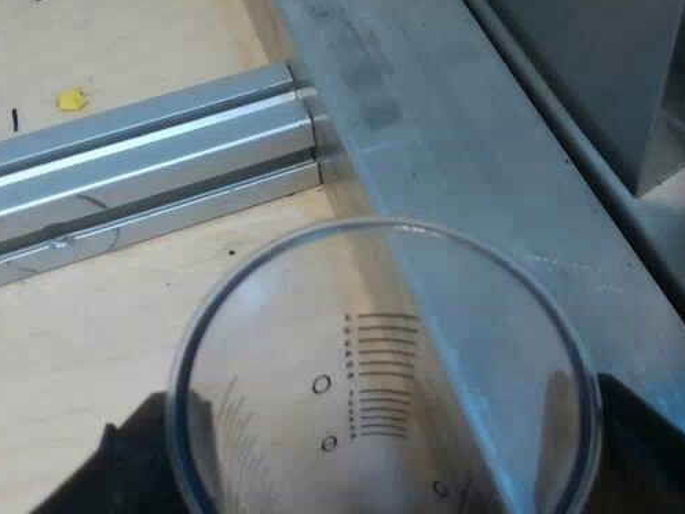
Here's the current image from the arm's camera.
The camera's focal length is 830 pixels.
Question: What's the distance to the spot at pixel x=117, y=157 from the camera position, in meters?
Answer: 0.246 m.

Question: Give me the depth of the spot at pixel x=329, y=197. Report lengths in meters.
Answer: 0.263 m.

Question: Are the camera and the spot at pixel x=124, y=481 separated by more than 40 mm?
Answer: Yes.

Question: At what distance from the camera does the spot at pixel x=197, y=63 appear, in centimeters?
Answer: 31.2 cm.

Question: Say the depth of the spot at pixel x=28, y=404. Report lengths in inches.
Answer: 9.2 in.

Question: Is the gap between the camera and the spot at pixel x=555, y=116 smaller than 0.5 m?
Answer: Yes.

